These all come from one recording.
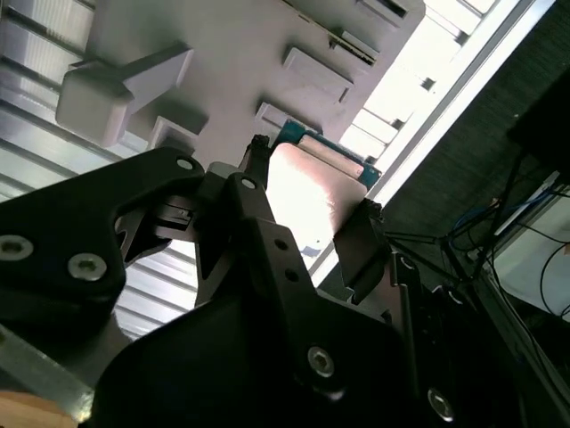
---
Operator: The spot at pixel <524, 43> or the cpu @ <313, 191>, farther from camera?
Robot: My answer is the spot at pixel <524, 43>.
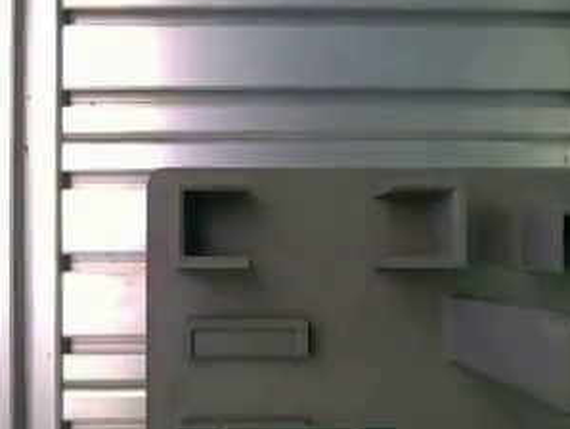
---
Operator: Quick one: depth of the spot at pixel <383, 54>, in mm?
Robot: Depth: 380 mm.
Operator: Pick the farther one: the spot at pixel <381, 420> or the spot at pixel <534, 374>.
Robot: the spot at pixel <381, 420>
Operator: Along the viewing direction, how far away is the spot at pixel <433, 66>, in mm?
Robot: About 382 mm.
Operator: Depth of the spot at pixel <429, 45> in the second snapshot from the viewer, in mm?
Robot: I'd say 382 mm.
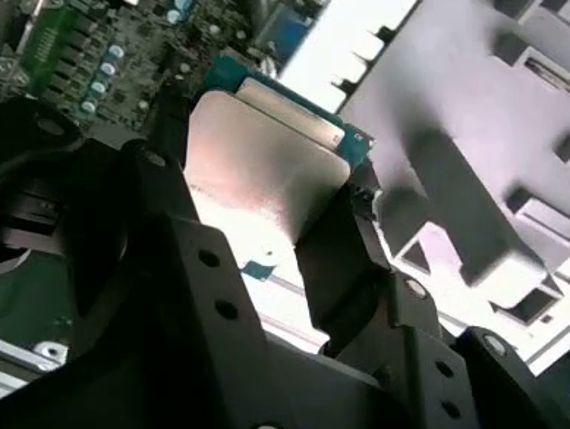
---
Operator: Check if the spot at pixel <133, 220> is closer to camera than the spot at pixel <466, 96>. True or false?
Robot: True
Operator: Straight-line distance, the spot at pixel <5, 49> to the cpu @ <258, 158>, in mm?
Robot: Roughly 264 mm.
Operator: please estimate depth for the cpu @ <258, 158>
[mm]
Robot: It's roughly 146 mm from the lens.
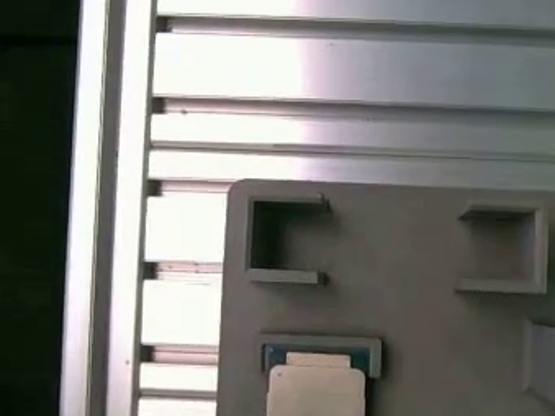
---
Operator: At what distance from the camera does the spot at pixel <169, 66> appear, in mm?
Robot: 330 mm or so.
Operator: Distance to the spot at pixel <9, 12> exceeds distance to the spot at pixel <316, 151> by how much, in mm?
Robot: Around 935 mm, I think.
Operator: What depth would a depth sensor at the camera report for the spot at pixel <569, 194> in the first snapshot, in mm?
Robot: About 1078 mm from the camera.
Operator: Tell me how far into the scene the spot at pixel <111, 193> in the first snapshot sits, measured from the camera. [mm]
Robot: Around 82 mm.
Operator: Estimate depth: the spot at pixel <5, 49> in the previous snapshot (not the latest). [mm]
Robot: I'd estimate 334 mm.
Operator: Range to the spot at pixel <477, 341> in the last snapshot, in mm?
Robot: That's 291 mm.
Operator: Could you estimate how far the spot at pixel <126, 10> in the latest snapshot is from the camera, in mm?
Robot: The depth is 336 mm.
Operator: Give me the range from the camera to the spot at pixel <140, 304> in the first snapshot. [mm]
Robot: It's 440 mm away.
